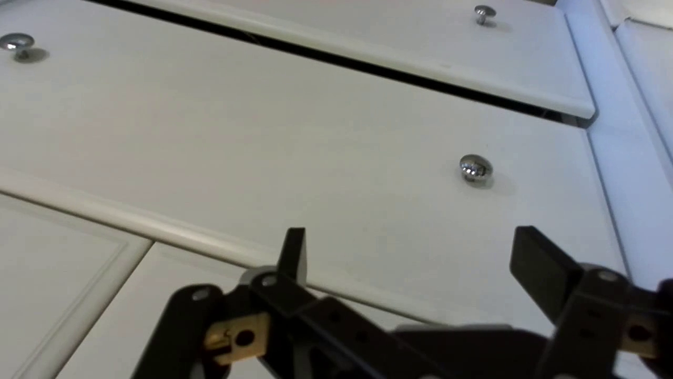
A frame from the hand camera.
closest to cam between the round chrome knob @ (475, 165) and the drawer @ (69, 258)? The drawer
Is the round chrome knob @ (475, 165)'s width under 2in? Yes
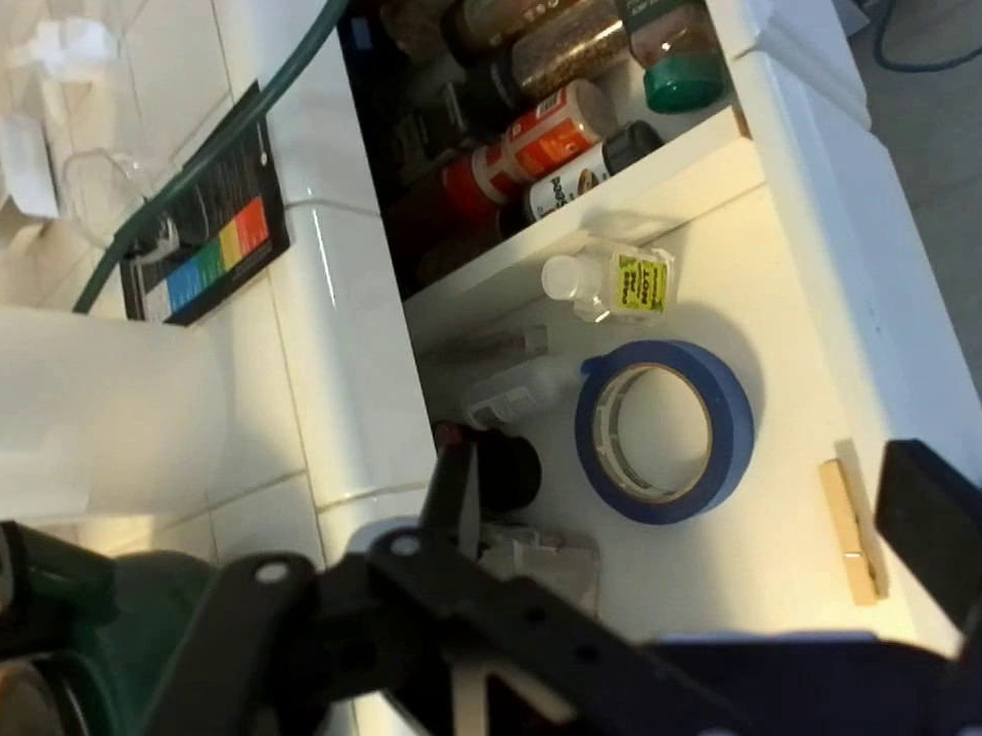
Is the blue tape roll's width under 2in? No
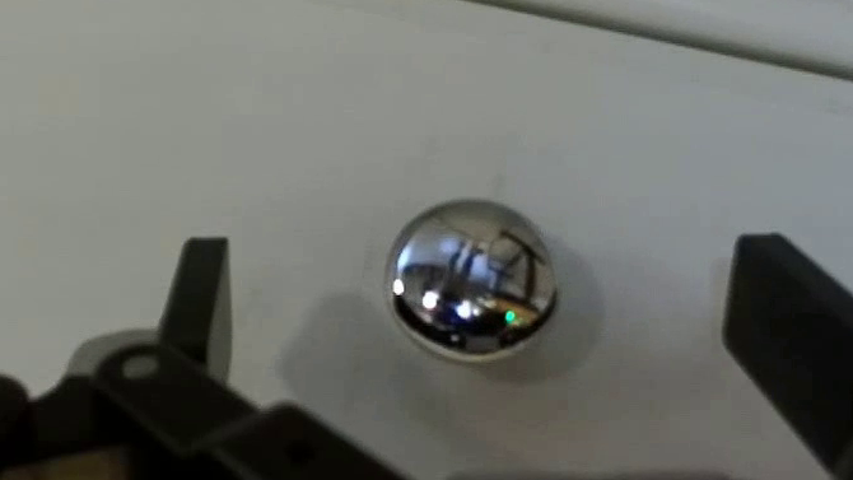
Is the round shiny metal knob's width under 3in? Yes
